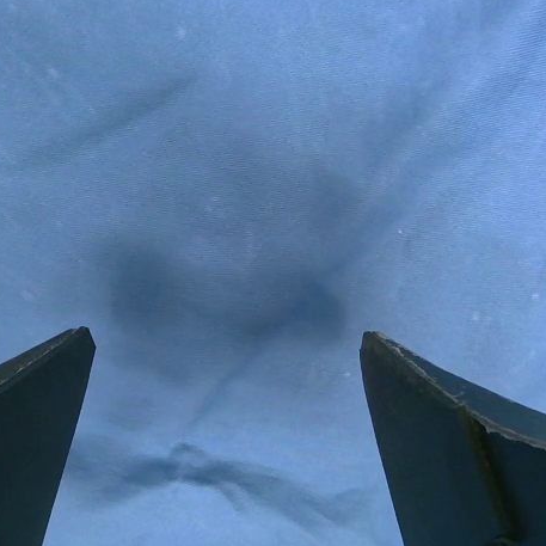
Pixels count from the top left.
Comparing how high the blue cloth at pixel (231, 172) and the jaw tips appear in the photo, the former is higher.
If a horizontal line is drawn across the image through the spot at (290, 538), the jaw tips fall above it.
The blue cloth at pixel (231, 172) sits 0.054 m from the gripper's fingertips.
